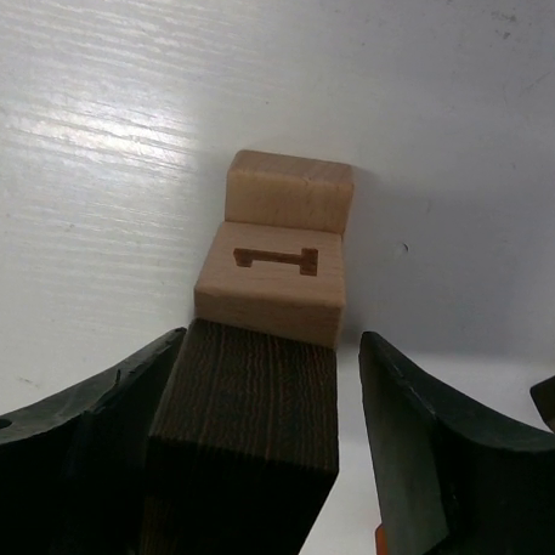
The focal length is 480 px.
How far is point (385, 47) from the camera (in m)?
0.11
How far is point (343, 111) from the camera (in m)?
0.12
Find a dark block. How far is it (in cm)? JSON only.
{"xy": [241, 468], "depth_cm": 7.3}
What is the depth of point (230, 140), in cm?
12.1
